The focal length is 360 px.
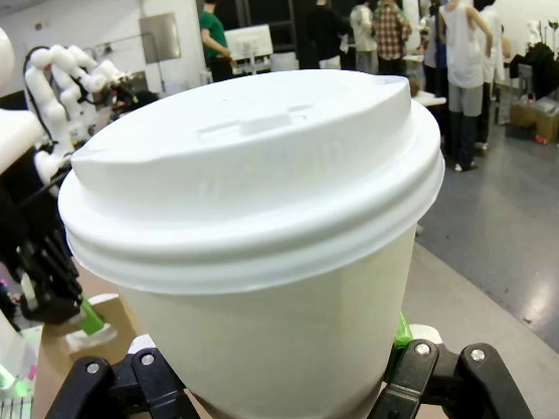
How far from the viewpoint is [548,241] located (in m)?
1.962

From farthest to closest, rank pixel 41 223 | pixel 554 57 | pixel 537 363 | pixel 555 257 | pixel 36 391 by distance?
1. pixel 554 57
2. pixel 555 257
3. pixel 537 363
4. pixel 36 391
5. pixel 41 223

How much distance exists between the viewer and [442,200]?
2574mm

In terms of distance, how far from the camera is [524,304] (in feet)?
5.184

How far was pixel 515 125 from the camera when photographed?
12.504 feet

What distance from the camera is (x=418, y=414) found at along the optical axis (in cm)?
41.4

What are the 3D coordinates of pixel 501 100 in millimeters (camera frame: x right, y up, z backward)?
(3135, 1509, -4345)

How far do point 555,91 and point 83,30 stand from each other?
6.639m

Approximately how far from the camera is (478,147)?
3.277 metres

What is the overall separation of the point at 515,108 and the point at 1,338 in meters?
4.922

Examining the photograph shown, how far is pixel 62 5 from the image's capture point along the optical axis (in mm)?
4367

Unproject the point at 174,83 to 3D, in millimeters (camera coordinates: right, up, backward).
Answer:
(-1680, 2024, -5494)

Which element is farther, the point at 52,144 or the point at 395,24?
the point at 395,24

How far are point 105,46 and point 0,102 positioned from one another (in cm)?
325.2

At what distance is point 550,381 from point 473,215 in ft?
4.534

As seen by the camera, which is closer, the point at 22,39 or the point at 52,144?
the point at 52,144

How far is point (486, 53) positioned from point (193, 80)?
4.583 metres

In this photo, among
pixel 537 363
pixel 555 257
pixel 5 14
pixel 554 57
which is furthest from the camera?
pixel 5 14

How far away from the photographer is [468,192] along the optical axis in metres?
2.636

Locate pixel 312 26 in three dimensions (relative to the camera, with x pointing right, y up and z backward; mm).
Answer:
(400, 2145, -3930)

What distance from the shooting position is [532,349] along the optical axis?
1.346 m

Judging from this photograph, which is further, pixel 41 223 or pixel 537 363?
pixel 537 363

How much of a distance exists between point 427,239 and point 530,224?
0.825m
